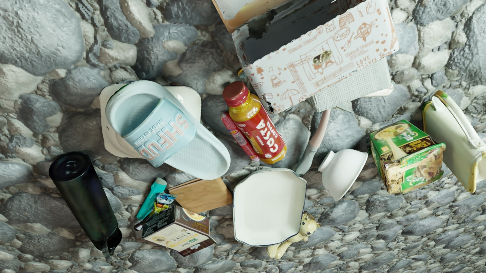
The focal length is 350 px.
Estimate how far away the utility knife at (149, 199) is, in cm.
73.2
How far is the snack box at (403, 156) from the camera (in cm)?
69.9
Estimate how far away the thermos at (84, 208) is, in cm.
66.5
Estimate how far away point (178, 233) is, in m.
0.759
